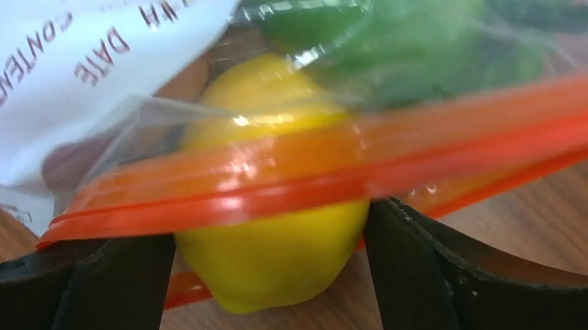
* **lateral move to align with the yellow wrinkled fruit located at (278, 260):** right 3 mm
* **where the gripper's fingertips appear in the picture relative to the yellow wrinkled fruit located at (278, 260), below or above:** above
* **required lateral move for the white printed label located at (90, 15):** left
